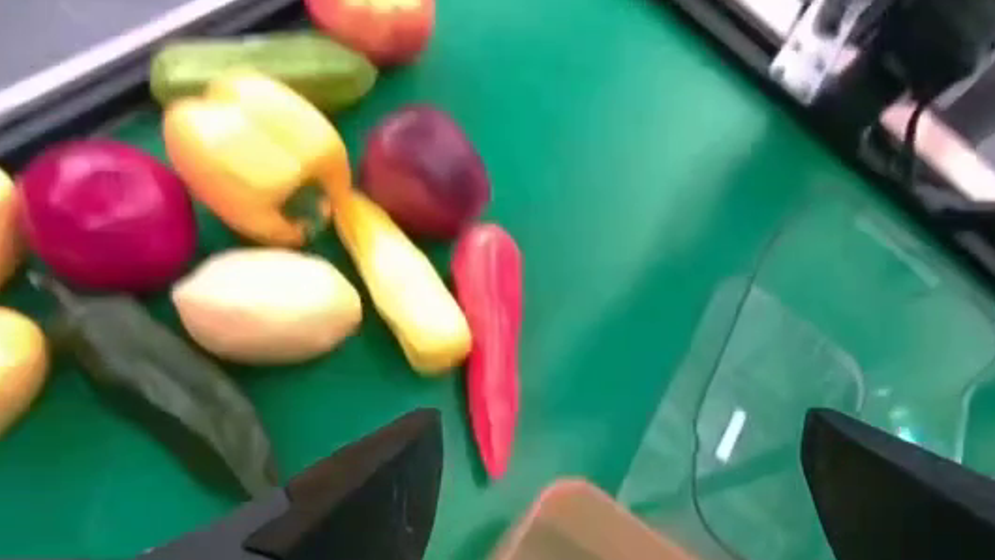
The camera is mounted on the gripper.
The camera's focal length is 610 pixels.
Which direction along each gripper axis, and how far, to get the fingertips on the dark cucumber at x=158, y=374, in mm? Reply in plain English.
Using the gripper's own axes, the move from the fingertips to the dark cucumber at x=158, y=374 is 198 millimetres to the left, 54 millimetres down and 152 millimetres forward.
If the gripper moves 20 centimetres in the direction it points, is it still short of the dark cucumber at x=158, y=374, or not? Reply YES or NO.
NO
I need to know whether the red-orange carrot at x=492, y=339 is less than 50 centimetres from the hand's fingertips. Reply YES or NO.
YES
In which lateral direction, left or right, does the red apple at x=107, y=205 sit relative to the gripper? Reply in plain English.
From the hand's current position, the red apple at x=107, y=205 is to the left.
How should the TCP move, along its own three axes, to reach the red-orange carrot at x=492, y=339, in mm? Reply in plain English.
The fingertips will meet the red-orange carrot at x=492, y=339 after a gripper-frame move of 58 millimetres to the left, 65 millimetres down and 227 millimetres forward.
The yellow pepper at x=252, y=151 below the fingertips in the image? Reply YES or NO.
NO.
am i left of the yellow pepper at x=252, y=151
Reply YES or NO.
NO
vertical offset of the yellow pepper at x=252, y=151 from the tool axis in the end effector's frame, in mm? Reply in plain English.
In the gripper frame, the vertical correction needed to align with the yellow pepper at x=252, y=151 is 39 millimetres up.
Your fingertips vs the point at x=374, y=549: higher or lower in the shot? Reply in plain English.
In the shot, the fingertips appear higher than the point at x=374, y=549.
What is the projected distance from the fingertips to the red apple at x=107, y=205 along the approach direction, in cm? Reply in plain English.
Projected onto the approach axis, the distance from the fingertips to the red apple at x=107, y=205 comes to 17.4 centimetres.
